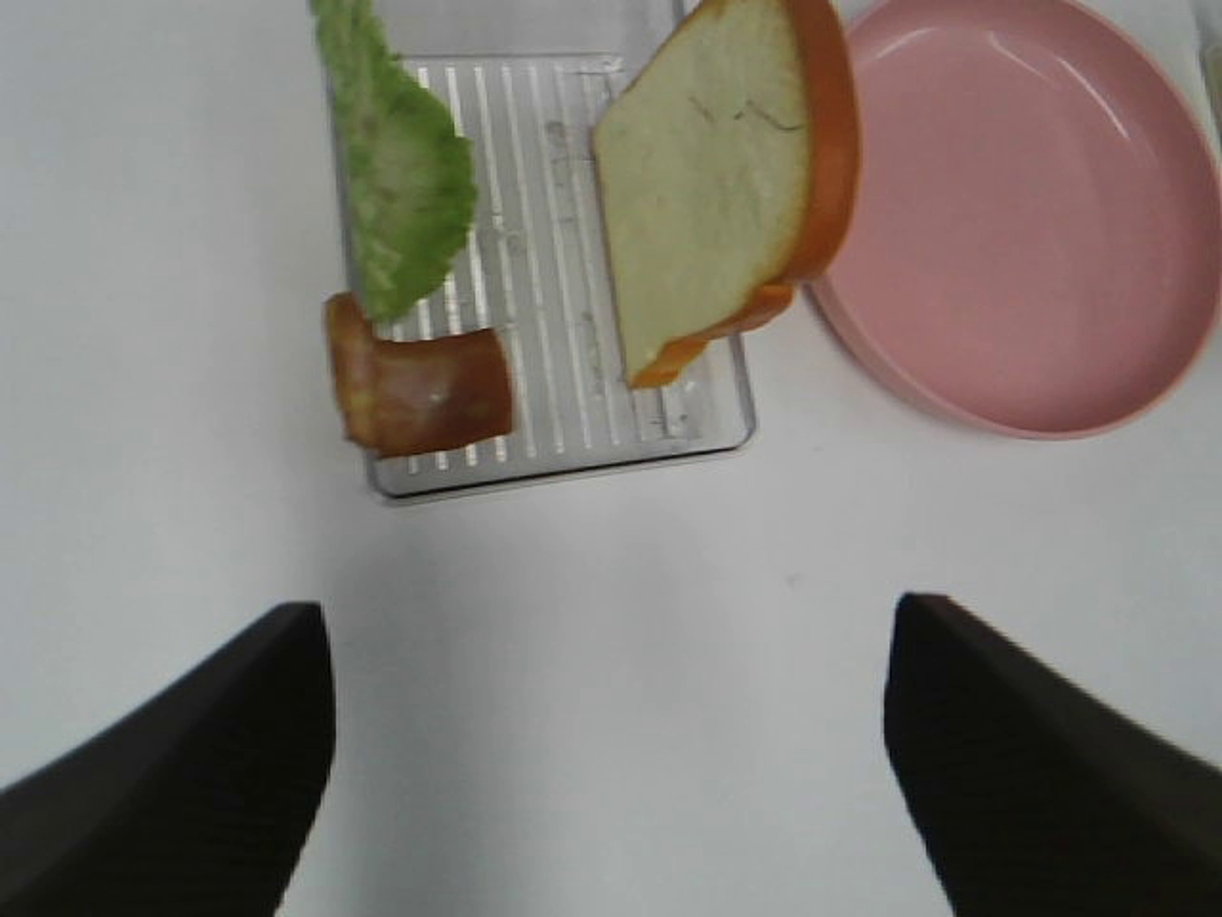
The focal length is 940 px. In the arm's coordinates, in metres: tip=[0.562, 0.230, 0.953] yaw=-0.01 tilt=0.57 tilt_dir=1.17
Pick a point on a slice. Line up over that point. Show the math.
Slice: pixel (728, 153)
Where the gripper would land: (441, 600)
Offset right in the picture ≈ 0.075 m
Offset up in the picture ≈ 0.140 m
Picture right, in the arm's axes = (cos(yaw), sin(yaw)) = (cos(-0.01), sin(-0.01)) = (1.000, -0.010)
Picture up, in the arm's axes = (-sin(yaw), cos(yaw)) = (0.010, 1.000)
Move = offset right · picture right + offset up · picture up = 0.075 · (1.000, -0.010) + 0.140 · (0.010, 1.000) = (0.076, 0.139) m
Target = tip + move = (0.562, 0.230) + (0.076, 0.139) = (0.638, 0.369) m
Length of the move = √(0.076² + 0.139²) = 0.158 m
Lined up already (within 0.02 m)? 0.158 ≥ 0.02, so no
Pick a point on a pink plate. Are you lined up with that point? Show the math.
Pink plate: pixel (1024, 277)
Where the gripper would land: (441, 600)
Offset right in the picture ≈ 0.251 m
Offset up in the picture ≈ 0.143 m
Picture right, in the arm's axes = (cos(yaw), sin(yaw)) = (cos(-0.01), sin(-0.01)) = (1.000, -0.010)
Picture up, in the arm's axes = (-sin(yaw), cos(yaw)) = (0.010, 1.000)
Move = offset right · picture right + offset up · picture up = 0.251 · (1.000, -0.010) + 0.143 · (0.010, 1.000) = (0.252, 0.140) m
Target = tip + move = (0.562, 0.230) + (0.252, 0.140) = (0.814, 0.370) m
Length of the move = √(0.252² + 0.140²) = 0.288 m
Lined up (within 0.02 m)? 0.288 ≥ 0.02, so no
